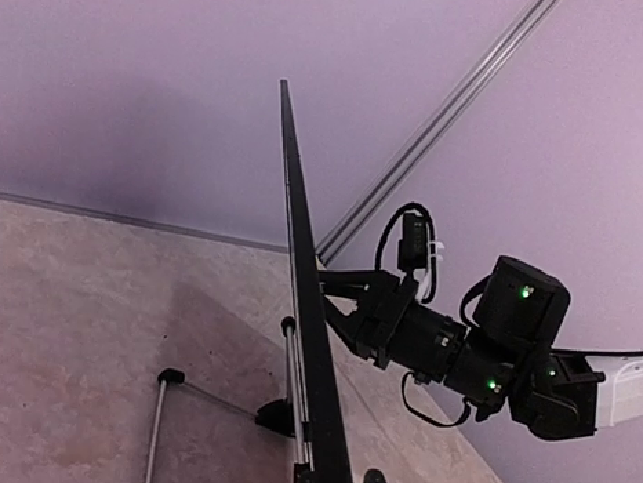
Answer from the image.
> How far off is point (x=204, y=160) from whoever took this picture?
about 60.8 cm
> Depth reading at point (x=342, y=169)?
about 81.3 cm
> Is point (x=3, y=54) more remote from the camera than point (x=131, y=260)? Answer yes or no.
no
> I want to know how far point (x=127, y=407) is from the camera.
about 34.2 cm
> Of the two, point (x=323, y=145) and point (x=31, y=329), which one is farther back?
point (x=323, y=145)
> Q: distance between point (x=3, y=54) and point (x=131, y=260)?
about 25.2 cm
